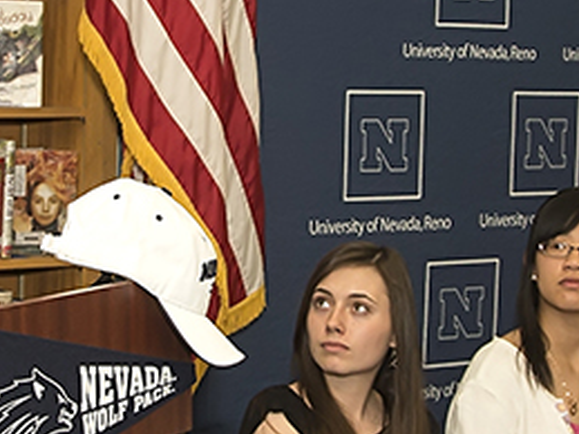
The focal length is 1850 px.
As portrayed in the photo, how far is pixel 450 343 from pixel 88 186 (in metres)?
0.93

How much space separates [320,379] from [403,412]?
0.15m

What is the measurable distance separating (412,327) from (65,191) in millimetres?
1583

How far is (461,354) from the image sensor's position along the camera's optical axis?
445 centimetres

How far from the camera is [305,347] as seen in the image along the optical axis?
2.92 m

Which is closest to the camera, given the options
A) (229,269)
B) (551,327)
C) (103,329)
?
(103,329)

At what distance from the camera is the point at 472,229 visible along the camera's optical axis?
4424mm

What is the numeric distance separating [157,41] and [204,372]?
0.73 m

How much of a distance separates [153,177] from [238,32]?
38 cm

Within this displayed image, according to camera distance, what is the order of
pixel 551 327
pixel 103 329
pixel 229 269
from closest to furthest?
pixel 103 329
pixel 551 327
pixel 229 269

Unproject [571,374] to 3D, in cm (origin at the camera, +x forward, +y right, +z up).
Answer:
(335, 51, -29)

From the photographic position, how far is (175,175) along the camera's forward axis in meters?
3.89

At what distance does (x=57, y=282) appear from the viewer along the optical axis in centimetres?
446

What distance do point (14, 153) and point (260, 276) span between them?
2.19 ft

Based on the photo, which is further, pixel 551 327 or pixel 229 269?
pixel 229 269

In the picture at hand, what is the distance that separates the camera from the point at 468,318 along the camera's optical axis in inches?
175

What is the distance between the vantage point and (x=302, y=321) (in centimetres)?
294

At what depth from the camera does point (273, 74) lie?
412 cm

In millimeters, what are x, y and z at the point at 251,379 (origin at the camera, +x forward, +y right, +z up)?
(4112, -81, -357)

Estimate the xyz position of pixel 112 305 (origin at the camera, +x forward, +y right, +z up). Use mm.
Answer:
(2207, -206, -104)

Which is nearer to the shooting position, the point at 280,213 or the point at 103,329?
the point at 103,329

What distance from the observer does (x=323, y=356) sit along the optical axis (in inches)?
113
